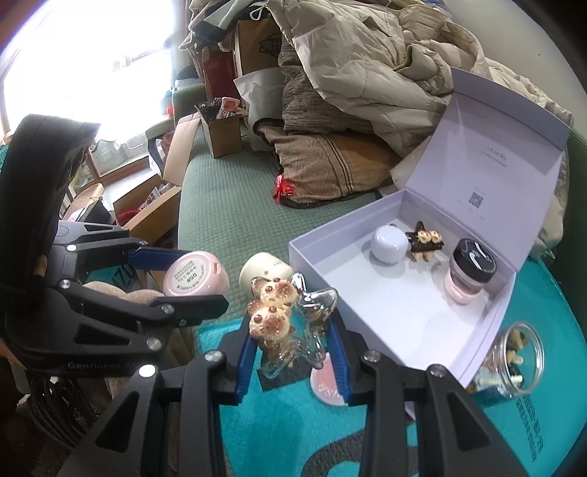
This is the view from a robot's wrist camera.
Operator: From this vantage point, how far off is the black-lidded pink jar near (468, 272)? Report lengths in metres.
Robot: about 0.206 m
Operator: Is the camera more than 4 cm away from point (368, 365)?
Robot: yes
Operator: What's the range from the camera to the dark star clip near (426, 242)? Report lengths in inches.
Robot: about 10.5 in
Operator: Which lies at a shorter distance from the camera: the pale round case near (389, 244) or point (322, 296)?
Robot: point (322, 296)
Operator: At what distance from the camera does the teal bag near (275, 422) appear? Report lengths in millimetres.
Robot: about 164 mm
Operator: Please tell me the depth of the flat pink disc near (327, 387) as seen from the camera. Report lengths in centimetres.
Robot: about 17.7 cm
